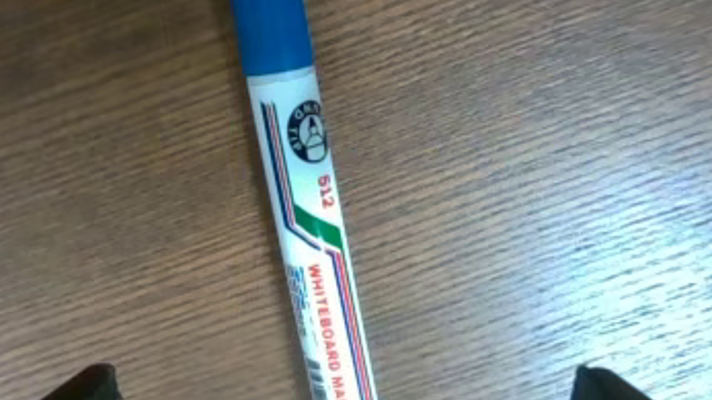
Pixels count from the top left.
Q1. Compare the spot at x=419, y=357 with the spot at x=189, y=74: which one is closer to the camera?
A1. the spot at x=189, y=74

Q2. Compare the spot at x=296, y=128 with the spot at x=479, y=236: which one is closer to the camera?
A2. the spot at x=296, y=128

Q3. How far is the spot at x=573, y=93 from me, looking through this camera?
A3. 15.5 centimetres

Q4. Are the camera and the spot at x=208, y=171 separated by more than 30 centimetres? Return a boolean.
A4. false

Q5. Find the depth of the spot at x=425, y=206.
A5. 16.1 centimetres

